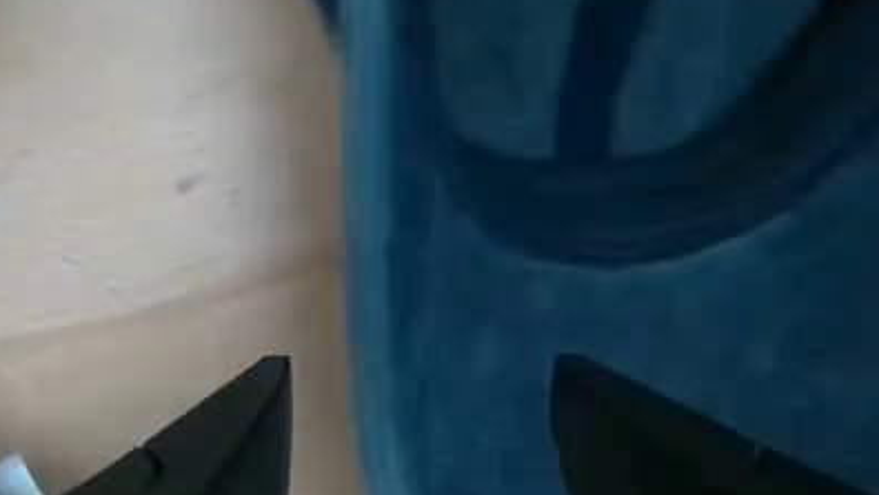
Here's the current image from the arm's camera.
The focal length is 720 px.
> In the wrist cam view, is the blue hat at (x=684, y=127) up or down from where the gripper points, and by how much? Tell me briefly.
Offset is 24 millimetres up.
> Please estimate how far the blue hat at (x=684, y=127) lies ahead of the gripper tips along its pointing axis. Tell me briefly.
It's 82 millimetres.
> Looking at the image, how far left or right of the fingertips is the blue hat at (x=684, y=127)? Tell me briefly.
It comes to 72 millimetres right.
